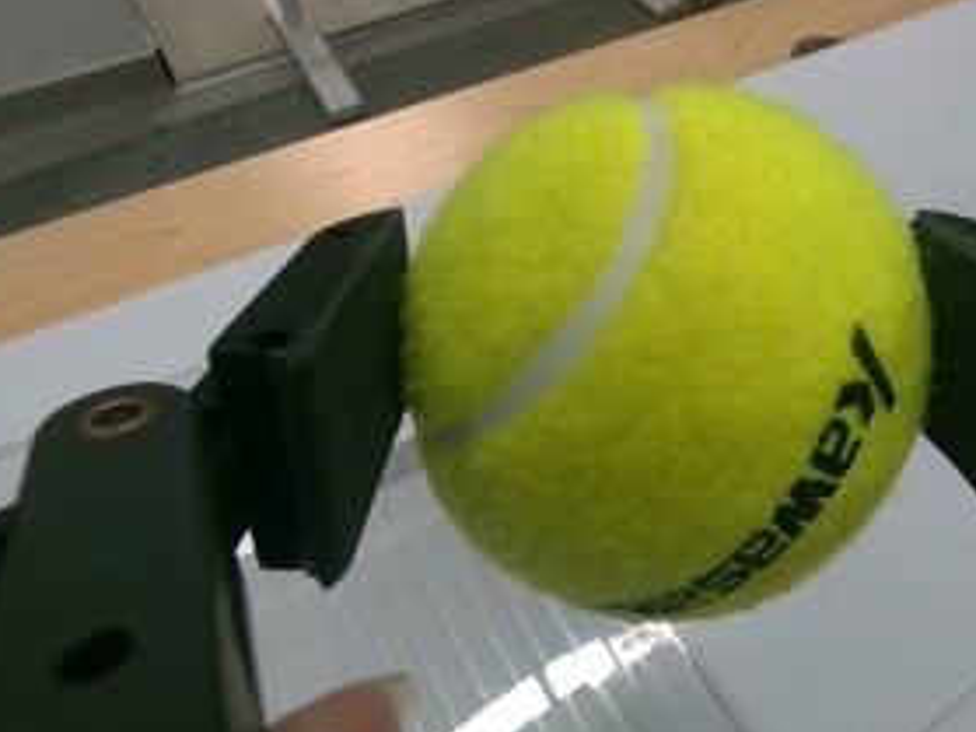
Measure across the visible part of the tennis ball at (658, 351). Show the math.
Real size ≈ 6.6 cm
Opposite edges: (404, 351), (928, 351)
Size in the image = 928 − 404 = 524 px
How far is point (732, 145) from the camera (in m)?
0.085
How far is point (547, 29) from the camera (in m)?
1.776
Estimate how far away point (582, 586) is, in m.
0.091
